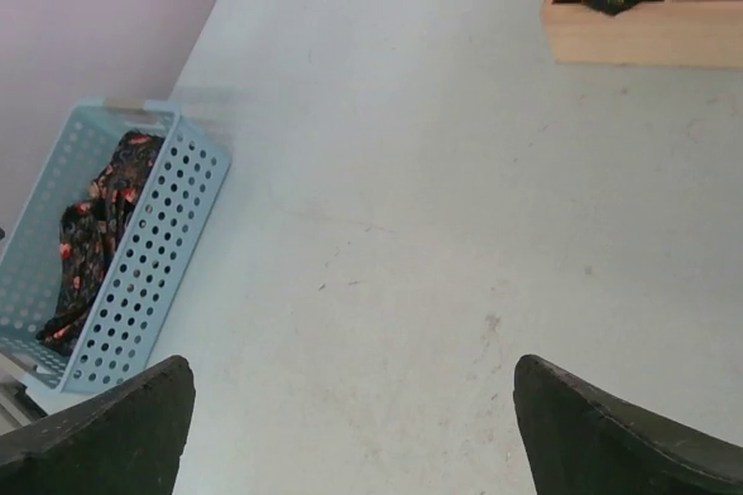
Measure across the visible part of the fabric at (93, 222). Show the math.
Real size ≈ 26.0 cm
Edge pixels: (41, 343), (133, 132)
Size in pixels = √((133 - 41)² + (343 - 132)²) = 230 px
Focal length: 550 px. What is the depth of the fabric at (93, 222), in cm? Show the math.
Distance from the camera = focal length × real size / size in pixels = 550 × 26.0 / 230 = 62.2 cm
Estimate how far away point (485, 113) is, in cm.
43.4
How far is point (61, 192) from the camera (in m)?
0.62
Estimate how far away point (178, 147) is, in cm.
51.7
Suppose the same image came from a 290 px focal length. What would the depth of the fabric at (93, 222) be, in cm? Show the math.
Distance from the camera = focal length × real size / size in pixels = 290 × 26.0 / 230 = 32.8 cm
